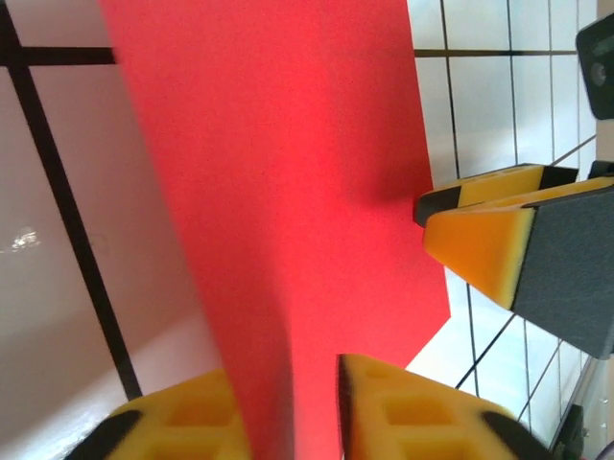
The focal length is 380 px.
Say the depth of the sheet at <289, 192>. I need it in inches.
4.7 inches.

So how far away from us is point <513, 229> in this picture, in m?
0.121 meters.

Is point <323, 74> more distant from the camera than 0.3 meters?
No.

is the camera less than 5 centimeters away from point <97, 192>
No.

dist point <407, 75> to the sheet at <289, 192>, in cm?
10.3 centimeters.

